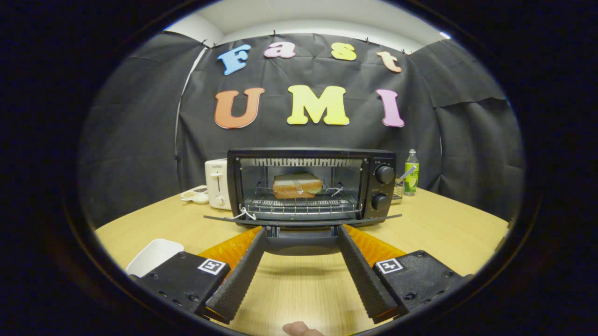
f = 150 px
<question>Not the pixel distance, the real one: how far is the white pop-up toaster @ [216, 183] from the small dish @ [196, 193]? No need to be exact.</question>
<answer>20cm</answer>
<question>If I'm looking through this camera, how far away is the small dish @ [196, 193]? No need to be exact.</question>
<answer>48cm</answer>
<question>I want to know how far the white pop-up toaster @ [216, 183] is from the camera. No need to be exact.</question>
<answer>38cm</answer>
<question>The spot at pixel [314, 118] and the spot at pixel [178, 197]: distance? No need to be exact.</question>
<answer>80cm</answer>
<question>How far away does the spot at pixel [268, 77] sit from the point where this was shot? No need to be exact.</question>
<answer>78cm</answer>
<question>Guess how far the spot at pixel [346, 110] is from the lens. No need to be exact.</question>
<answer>79cm</answer>
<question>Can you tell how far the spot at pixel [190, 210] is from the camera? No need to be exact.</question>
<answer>37cm</answer>
